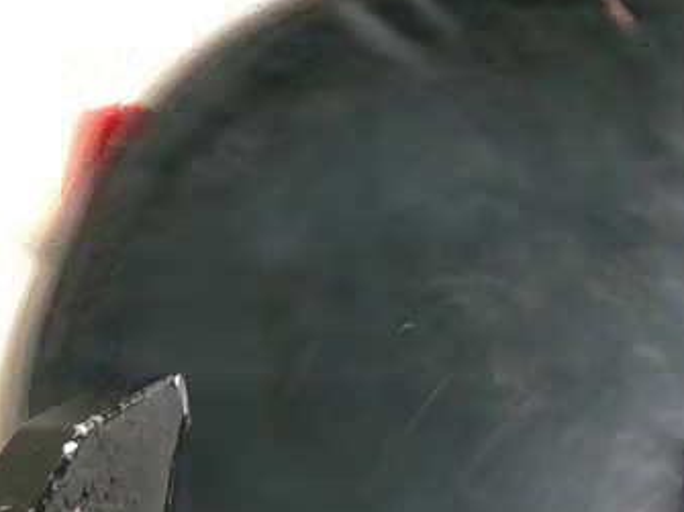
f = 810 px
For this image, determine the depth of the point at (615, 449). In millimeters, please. approx. 105 mm
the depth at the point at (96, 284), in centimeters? approx. 12.8 cm
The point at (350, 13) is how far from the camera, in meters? approx. 0.161 m
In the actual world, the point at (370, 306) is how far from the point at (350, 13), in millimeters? approx. 67 mm
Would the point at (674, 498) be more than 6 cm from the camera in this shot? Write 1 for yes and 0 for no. 1
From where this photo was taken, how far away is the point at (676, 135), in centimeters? approx. 14.7 cm
